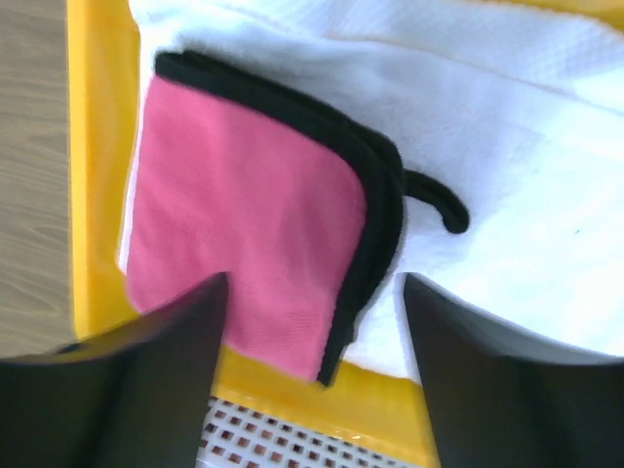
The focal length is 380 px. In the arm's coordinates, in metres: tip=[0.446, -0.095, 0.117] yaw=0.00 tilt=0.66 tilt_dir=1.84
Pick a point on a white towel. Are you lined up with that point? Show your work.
White towel: pixel (497, 97)
Spot straight below the gripper: (325, 259)
Error right in the image ≈ 0.074 m
Error up in the image ≈ 0.071 m
Image right, in the arm's axes = (cos(yaw), sin(yaw)) = (cos(0.00), sin(0.00)) = (1.000, 0.000)
Image up, in the arm's axes = (-sin(yaw), cos(yaw)) = (0.000, 1.000)
Move = error right × image right + error up × image up = 0.074 × (1.000, 0.000) + 0.071 × (0.000, 1.000) = (0.074, 0.071) m
Goal = tip + move = (0.446, -0.095) + (0.074, 0.071) = (0.520, -0.024) m
Length of the move = √(0.074² + 0.071²) = 0.103 m
Lined up (within 0.02 m)? 0.103 ≥ 0.02, so no
